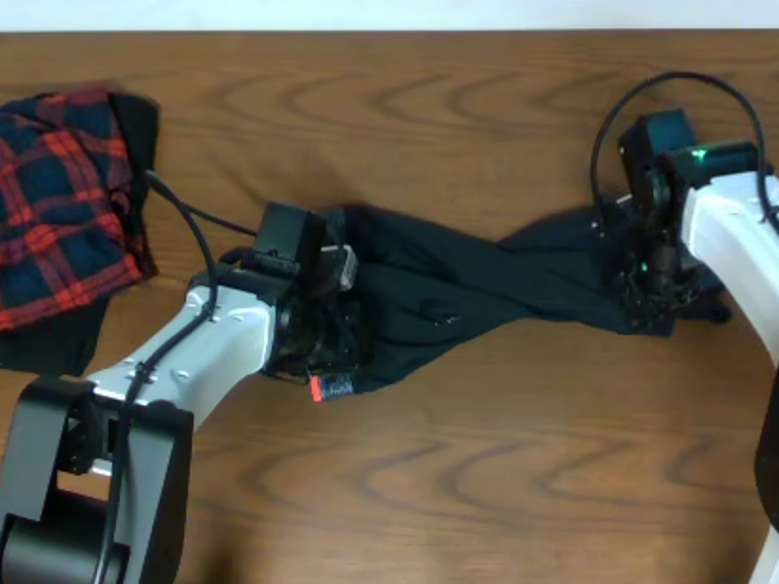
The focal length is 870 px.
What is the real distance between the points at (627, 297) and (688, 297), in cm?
5.5
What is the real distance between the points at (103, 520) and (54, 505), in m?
0.030
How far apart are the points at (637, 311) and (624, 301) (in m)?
0.015
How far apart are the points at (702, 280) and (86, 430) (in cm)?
56.5
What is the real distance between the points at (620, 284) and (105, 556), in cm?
53.6
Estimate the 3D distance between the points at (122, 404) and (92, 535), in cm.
7.3
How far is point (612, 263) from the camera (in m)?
0.828
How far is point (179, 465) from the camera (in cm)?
47.7
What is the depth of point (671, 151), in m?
0.722
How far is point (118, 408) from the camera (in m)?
0.488
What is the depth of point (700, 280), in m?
0.809
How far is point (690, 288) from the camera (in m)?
0.797
